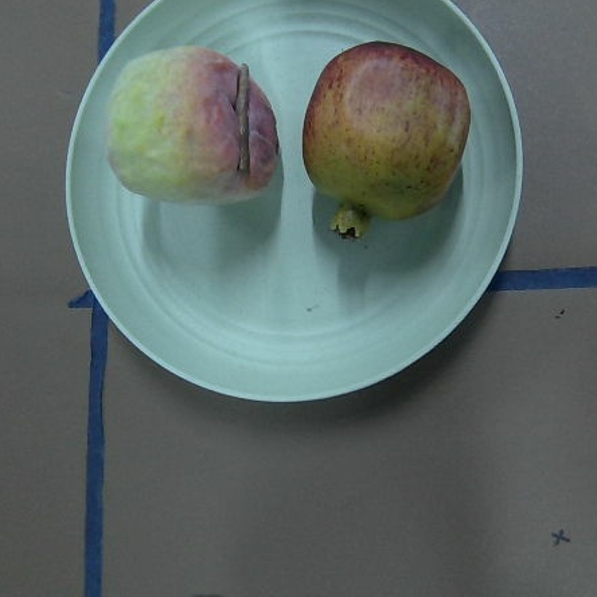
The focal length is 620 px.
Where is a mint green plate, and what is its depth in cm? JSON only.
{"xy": [258, 307], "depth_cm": 32.6}
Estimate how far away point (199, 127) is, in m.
0.262
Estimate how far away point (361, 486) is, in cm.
31.5
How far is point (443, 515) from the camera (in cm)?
30.9
